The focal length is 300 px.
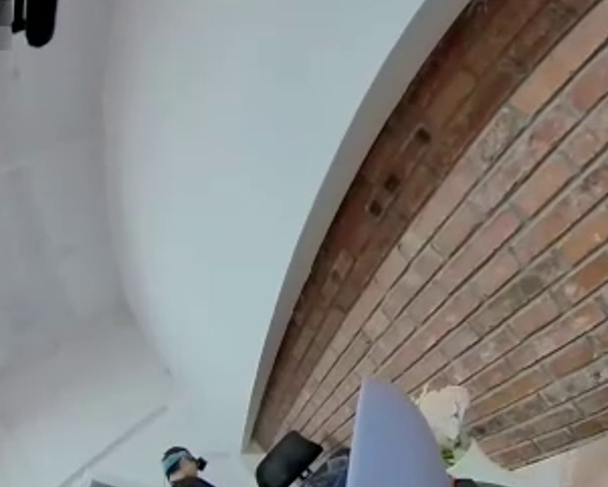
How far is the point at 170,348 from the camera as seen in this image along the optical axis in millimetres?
2292

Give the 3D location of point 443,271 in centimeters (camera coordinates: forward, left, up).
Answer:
(61.4, -29.3, -5.3)

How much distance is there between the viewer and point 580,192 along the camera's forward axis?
1.211 feet

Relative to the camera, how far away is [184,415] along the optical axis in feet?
8.400

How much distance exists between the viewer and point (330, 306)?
95.6cm

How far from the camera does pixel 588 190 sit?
1.173 feet

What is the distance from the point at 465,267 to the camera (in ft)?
1.867

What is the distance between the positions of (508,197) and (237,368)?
1.263 m

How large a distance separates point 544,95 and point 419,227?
1.164 ft

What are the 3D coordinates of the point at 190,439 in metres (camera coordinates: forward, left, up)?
(2.402, 1.085, -1.548)

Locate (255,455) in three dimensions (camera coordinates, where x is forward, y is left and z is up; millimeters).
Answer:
(2294, 536, -1692)

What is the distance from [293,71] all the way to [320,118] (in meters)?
0.116

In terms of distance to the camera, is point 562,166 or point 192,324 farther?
point 192,324

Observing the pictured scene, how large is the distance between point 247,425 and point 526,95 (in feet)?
6.858

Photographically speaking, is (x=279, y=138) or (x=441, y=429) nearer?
(x=441, y=429)

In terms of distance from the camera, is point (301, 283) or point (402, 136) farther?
point (301, 283)

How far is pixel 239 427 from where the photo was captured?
187.6 cm

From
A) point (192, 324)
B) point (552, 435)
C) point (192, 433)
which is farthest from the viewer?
point (192, 433)

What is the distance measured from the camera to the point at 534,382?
481 mm

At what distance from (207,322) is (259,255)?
26.88 inches

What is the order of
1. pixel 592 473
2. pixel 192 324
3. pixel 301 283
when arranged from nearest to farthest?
pixel 592 473
pixel 301 283
pixel 192 324

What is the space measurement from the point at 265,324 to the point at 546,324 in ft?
2.635

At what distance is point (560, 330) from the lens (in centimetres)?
42.2
